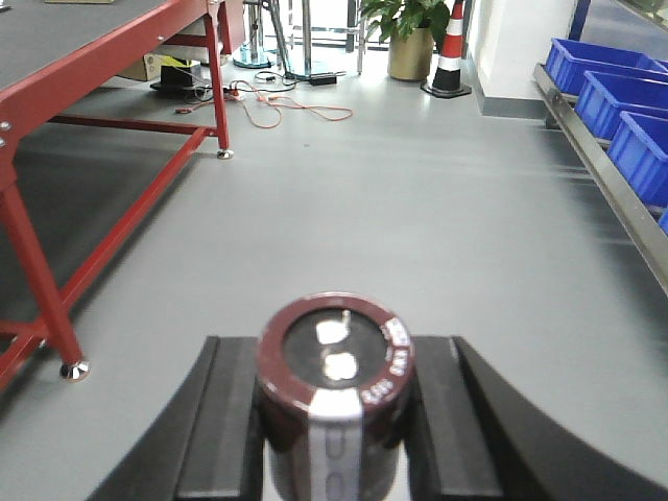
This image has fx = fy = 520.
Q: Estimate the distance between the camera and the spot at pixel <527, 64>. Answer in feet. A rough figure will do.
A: 9
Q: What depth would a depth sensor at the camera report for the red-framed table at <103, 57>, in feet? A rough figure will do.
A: 5
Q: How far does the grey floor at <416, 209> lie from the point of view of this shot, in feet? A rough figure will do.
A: 7
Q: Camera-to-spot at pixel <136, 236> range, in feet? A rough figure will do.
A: 6
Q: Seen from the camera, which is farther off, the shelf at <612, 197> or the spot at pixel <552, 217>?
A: spot at pixel <552, 217>
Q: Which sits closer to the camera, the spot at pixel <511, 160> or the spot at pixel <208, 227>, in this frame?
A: spot at pixel <208, 227>
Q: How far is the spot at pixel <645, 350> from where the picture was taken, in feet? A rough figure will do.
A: 5
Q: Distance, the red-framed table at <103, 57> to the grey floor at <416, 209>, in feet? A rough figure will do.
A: 4
